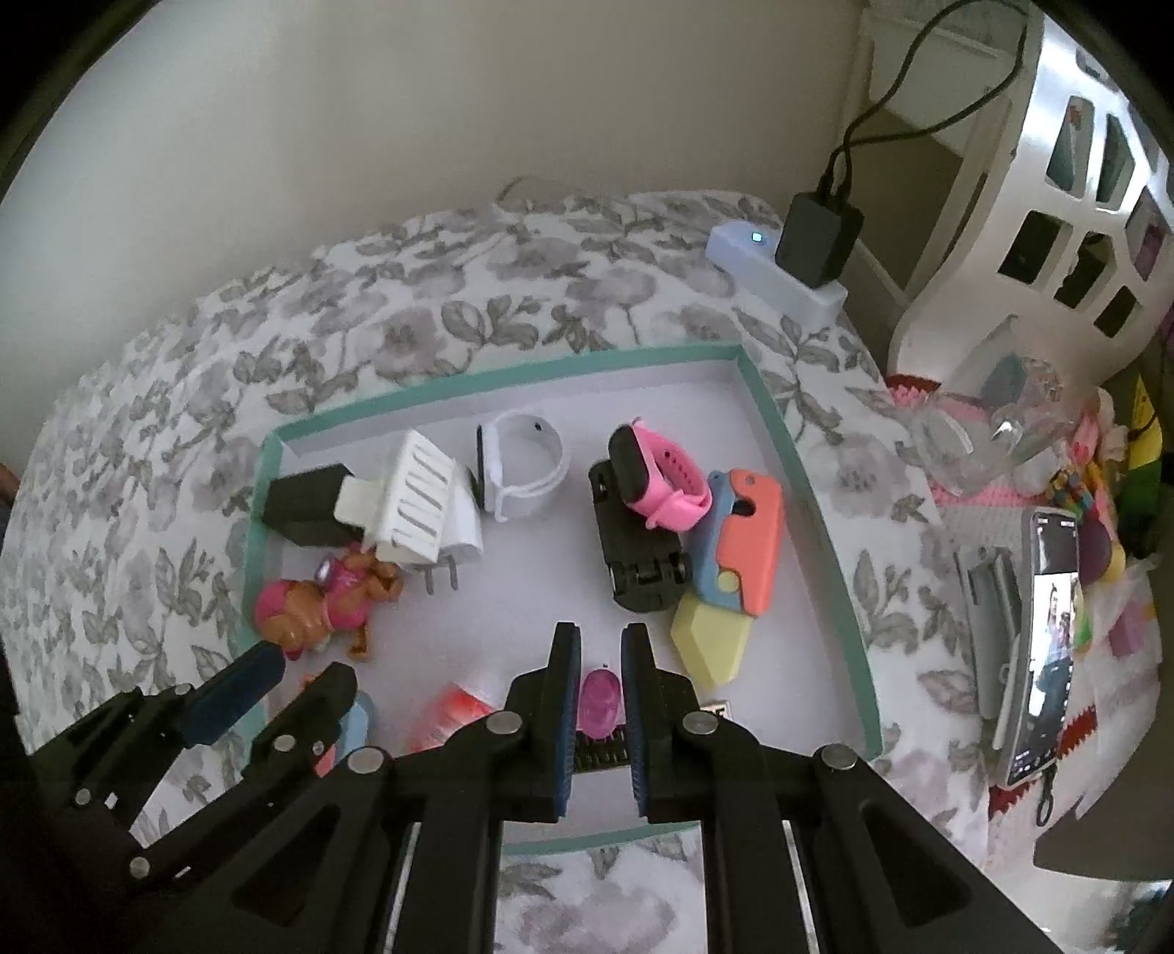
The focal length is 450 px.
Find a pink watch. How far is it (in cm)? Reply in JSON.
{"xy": [662, 485], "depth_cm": 17.9}
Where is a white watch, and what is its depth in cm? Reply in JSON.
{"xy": [515, 428], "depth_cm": 24.1}
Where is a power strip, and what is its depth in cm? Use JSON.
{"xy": [739, 246], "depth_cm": 29.0}
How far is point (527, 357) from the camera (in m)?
0.277
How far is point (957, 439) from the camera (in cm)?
25.0
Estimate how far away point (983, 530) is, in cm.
23.1
